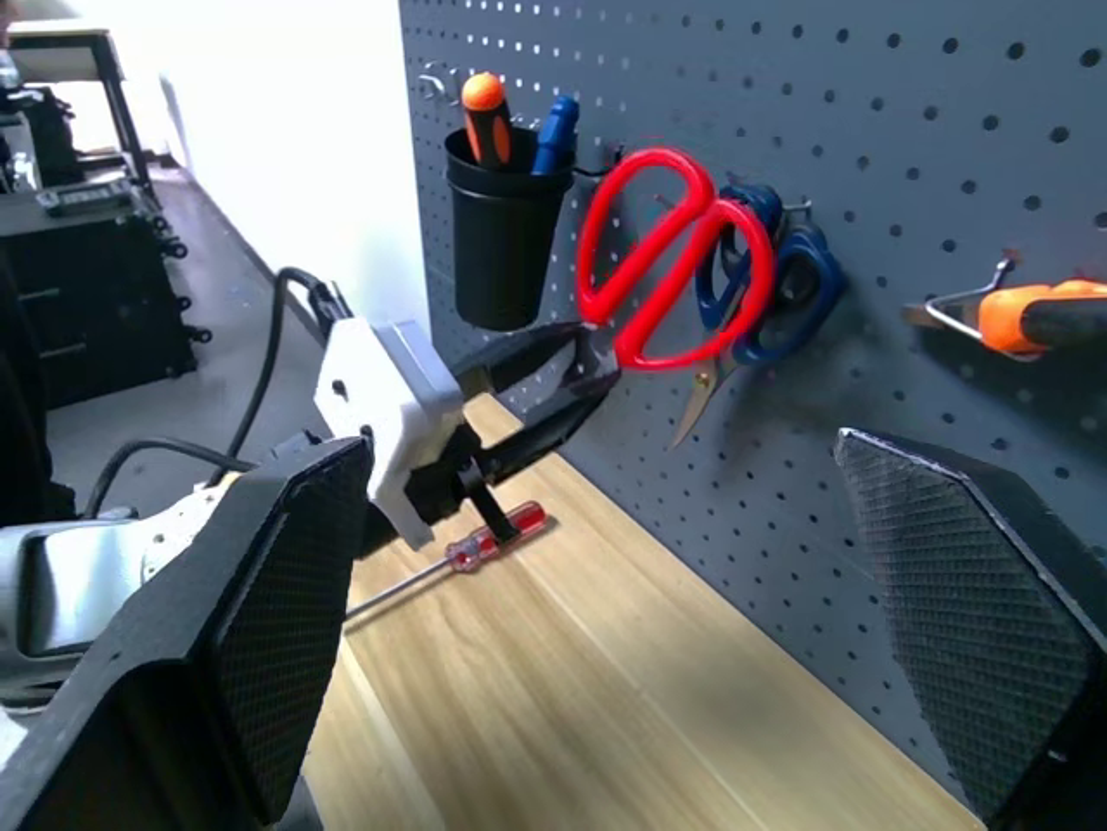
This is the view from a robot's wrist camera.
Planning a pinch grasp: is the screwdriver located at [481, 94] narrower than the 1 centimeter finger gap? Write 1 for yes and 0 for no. 0
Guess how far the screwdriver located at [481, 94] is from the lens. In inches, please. 14.2 inches.
